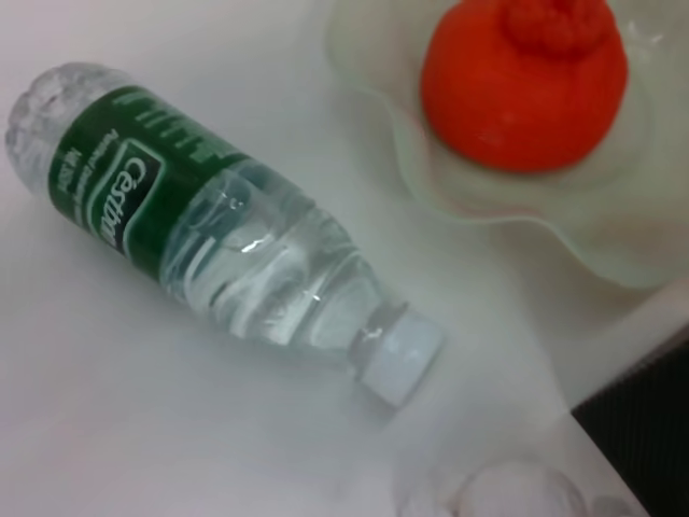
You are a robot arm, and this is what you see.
As for the white paper ball at pixel (517,494) and point (528,210), the farther away is point (528,210).
The bottle at pixel (216,226) has a depth from the camera of 222 mm.
The nearer to the camera, of point (214,276) and point (604,135), is point (214,276).
